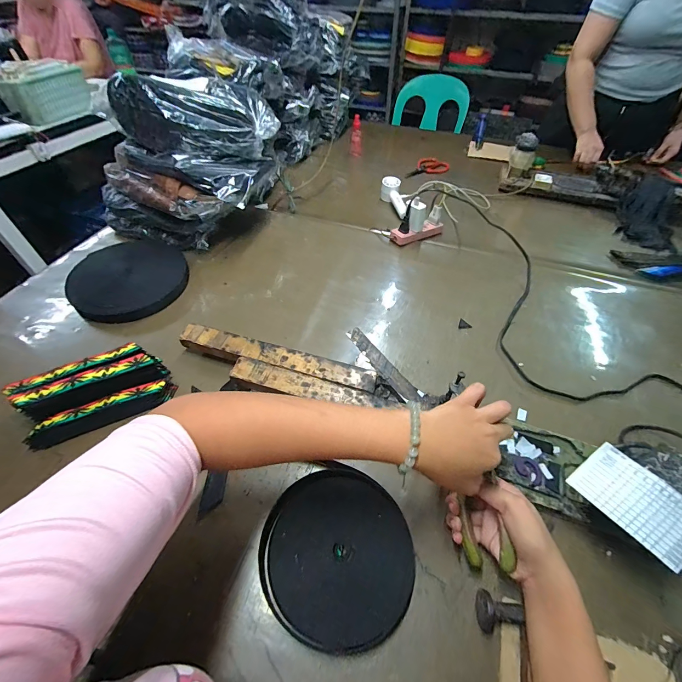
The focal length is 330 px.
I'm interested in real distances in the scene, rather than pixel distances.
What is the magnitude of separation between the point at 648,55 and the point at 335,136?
1.025 meters

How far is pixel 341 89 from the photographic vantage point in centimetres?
115.2

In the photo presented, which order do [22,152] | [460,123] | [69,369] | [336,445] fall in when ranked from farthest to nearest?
[460,123]
[22,152]
[69,369]
[336,445]

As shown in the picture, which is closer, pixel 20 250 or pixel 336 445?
pixel 336 445

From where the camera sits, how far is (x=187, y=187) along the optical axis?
25.44 inches

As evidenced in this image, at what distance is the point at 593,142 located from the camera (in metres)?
1.074

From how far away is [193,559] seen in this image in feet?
1.223

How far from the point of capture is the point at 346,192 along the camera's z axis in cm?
121.6

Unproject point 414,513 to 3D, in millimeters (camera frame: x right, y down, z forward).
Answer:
(92, 215, 405)

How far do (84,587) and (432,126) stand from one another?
2.326m

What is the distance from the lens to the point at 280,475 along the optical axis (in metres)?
0.435

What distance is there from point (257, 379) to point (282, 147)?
0.862 m

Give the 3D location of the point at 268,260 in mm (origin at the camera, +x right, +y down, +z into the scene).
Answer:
(-191, -212, 858)

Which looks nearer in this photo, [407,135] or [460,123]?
[407,135]

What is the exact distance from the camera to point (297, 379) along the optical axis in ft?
1.573

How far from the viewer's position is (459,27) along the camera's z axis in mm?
1921

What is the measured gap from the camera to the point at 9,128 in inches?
44.40

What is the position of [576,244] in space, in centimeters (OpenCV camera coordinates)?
(61.6, -25.3, 85.1)

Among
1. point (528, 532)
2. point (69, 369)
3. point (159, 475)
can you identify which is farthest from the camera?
point (69, 369)

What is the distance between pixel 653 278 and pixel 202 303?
978 millimetres

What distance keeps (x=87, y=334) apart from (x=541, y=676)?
0.784 metres

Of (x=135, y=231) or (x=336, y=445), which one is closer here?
(x=336, y=445)

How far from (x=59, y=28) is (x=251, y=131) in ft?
6.792
